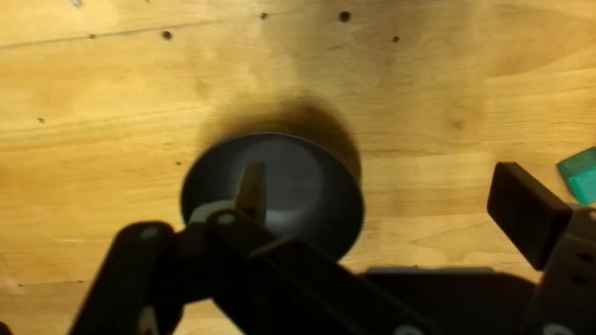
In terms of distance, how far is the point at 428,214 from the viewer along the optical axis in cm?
44.1

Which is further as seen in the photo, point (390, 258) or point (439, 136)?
point (390, 258)

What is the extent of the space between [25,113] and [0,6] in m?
0.106

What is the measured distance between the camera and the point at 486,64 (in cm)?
36.8

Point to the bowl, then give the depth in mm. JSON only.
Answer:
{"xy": [303, 179], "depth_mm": 438}

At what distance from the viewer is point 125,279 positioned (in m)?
0.091

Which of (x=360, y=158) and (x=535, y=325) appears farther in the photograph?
(x=360, y=158)

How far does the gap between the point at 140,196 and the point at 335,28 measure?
284mm

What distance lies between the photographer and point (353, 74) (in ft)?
1.260

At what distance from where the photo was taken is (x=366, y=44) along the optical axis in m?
0.371

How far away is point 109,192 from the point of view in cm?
47.4

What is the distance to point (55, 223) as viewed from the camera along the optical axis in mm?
504

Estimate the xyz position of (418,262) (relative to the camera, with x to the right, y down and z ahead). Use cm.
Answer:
(13.8, 10.9, 47.3)

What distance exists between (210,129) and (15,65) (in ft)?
0.652

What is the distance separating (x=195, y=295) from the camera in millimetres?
117

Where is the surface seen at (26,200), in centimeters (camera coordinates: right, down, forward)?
(-31.7, 3.8, 49.1)

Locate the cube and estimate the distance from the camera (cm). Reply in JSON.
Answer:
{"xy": [589, 175], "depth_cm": 39.3}

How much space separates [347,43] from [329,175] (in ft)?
0.436

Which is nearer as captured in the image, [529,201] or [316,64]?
[529,201]
